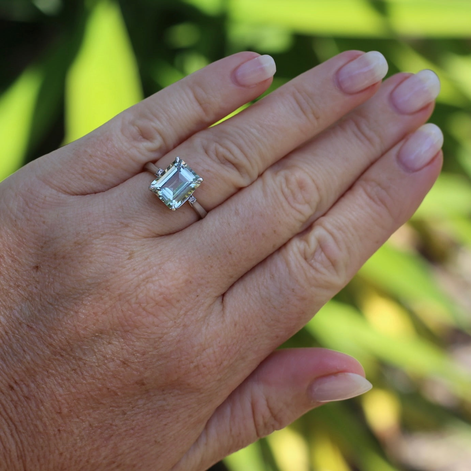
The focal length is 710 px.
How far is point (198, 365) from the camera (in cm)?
17.1
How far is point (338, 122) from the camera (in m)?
0.19
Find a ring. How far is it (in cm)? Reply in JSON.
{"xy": [176, 185], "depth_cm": 17.2}
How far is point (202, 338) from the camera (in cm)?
17.2
